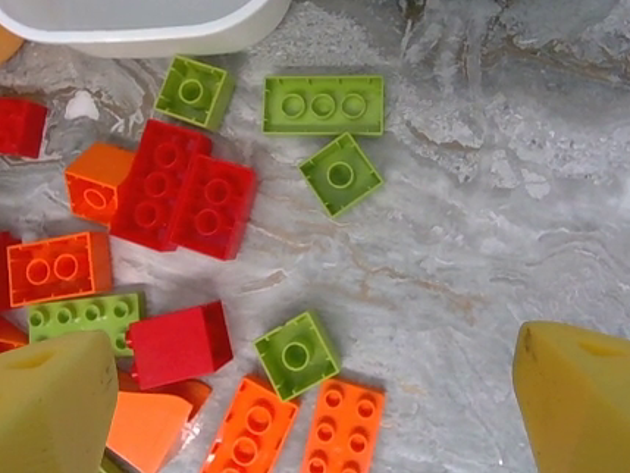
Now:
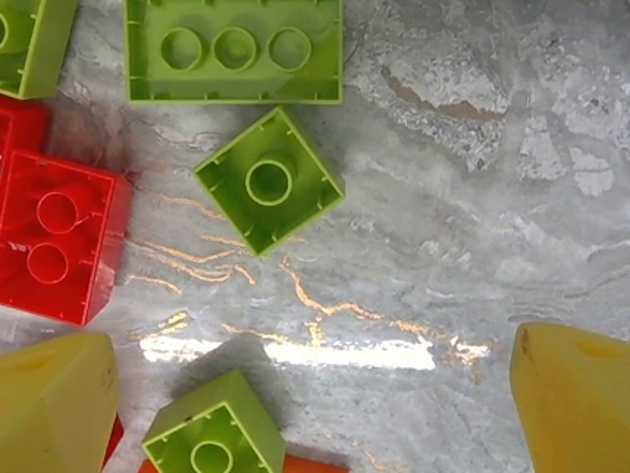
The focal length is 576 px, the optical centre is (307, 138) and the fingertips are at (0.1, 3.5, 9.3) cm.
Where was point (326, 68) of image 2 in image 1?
[374, 117]
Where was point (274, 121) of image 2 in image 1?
[344, 139]
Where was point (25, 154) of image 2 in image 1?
[204, 157]
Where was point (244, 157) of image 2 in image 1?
[326, 161]
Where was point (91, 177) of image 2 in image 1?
[239, 171]
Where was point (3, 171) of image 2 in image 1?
[190, 166]
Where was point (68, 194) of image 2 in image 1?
[224, 181]
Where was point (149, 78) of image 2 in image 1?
[272, 122]
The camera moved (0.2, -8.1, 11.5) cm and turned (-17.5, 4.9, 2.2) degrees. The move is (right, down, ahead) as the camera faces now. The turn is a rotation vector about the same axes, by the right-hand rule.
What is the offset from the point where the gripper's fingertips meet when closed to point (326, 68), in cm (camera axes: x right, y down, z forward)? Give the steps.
In image 1: (374, 117)
Lens distortion: small
With the camera's turn undone = (374, 117) rotated by (17.5, -4.9, -2.2) degrees = (322, -68)
Parallax in y = -68 − 68 = -136 px
Pixels from centre = -68 − 138 = -206 px
Depth = (focal length × move down − pixels from centre × move ahead) / parallax = (576 × (-8.1) − (-206) × 11.5) / (-136) = (-4665.6 − (-2369)) / (-136) = -2296.6 / (-136) = 16.9 cm
Right of the camera = (x − centre x) × depth / focal length = (326 − 307) × 16.9 / 576 = 0.6 cm
Down from the camera = (y − centre y) × depth / focal length = (68 − 138) × 16.9 / 576 = -2.1 cm
From the fingertips = (right, down, depth) − fingertips = (0.6, -2.1, 16.9) − (0.1, 3.5, 9.3) = (0.5, -5.6, 7.6) cm
If I closed now, would that point be between the fingertips? no
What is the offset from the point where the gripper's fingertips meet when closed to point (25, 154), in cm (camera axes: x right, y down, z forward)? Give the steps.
In image 1: (204, 157)
Lens distortion: small
With the camera's turn undone = (204, 157) rotated by (17.5, -4.9, -2.2) degrees = (144, -19)
Parallax in y = -19 − 154 = -173 px
Pixels from centre = -19 − 138 = -157 px
Depth = (focal length × move down − pixels from centre × move ahead) / parallax = (576 × (-8.1) − (-157) × 11.5) / (-173) = (-4665.6 − (-1805.5)) / (-173) = -2860.1 / (-173) = 16.5 cm
Right of the camera = (x − centre x) × depth / focal length = (25 − 307) × 16.5 / 576 = -8.1 cm
Down from the camera = (y − centre y) × depth / focal length = (154 − 138) × 16.5 / 576 = 0.5 cm
From the fingertips = (right, down, depth) − fingertips = (-8.1, 0.5, 16.5) − (0.1, 3.5, 9.3) = (-8.2, -3.0, 7.2) cm
If I closed now, would that point be between the fingertips? no
